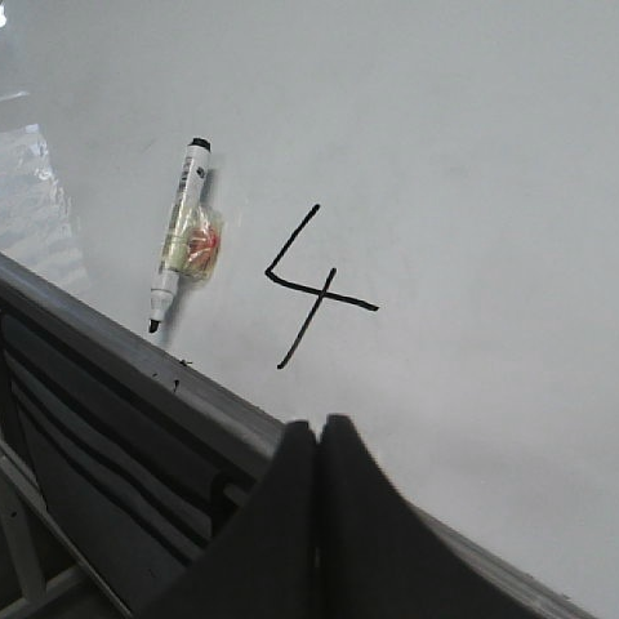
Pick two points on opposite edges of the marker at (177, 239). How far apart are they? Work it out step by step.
Physical size ≈ 13.0 cm
Edge pixels: (154, 331), (204, 139)
Size in pixels = sqrt((204 - 154)^2 + (331 - 139)^2) = 198 px
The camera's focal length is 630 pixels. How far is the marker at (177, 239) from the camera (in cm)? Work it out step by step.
Depth = focal length * physical size / size in pixels = 630 * 13.0 / 198 = 41.4 cm
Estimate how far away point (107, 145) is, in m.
0.518
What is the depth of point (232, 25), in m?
0.481
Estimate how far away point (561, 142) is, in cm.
29.7
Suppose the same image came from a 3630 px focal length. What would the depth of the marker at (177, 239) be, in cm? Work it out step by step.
Depth = focal length * physical size / size in pixels = 3630 * 13.0 / 198 = 238.3 cm
